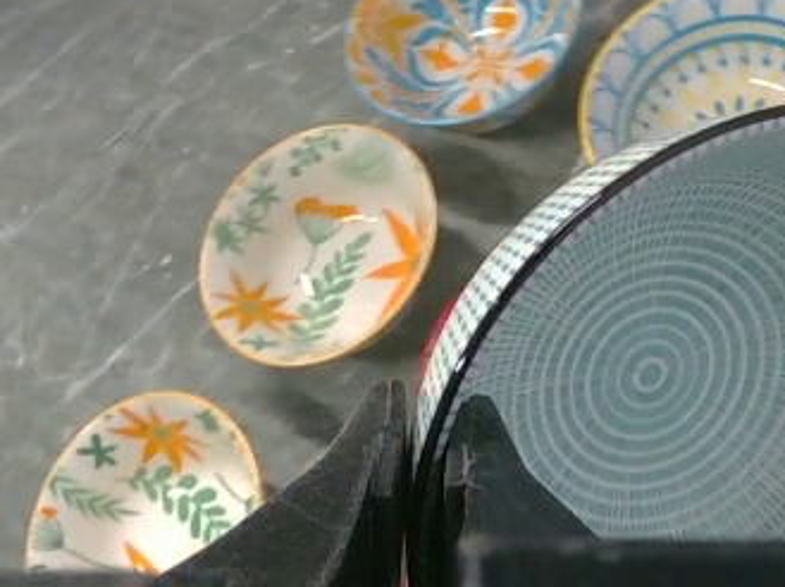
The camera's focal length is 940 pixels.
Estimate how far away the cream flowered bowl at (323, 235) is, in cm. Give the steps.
Real size ≈ 12.2 cm
Edges: (251, 360), (383, 133)
Apparent size = √((383 − 251)² + (360 − 133)²) = 263 px
Distance from the camera = focal length × real size / apparent size = 940 × 12.2 / 263 = 43.6 cm
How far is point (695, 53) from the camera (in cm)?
42.9
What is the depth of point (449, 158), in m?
0.488
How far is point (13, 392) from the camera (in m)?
0.532
